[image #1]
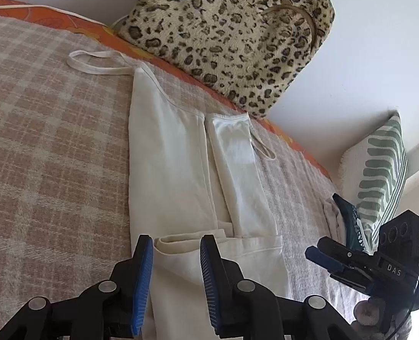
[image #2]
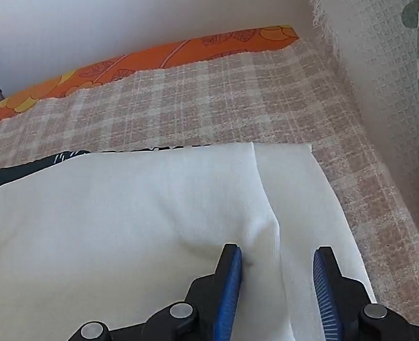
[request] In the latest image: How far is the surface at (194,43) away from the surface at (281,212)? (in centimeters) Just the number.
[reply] 29.2
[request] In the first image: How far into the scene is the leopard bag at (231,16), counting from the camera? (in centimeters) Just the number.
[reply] 37.1
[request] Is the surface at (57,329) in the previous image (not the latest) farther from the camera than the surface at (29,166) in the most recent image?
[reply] no
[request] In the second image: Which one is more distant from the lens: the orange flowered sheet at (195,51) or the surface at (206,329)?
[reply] orange flowered sheet at (195,51)
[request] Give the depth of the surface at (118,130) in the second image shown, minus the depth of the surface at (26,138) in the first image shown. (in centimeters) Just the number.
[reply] 12.4
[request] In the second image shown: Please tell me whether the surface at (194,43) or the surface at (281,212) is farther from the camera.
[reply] surface at (194,43)
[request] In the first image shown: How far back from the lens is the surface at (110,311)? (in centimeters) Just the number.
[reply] 6.2
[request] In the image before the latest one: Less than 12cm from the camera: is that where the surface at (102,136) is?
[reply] no
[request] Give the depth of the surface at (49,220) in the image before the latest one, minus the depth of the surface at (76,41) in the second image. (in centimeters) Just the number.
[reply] -27.8
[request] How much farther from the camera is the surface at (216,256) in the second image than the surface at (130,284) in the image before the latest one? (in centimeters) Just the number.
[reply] 4.8
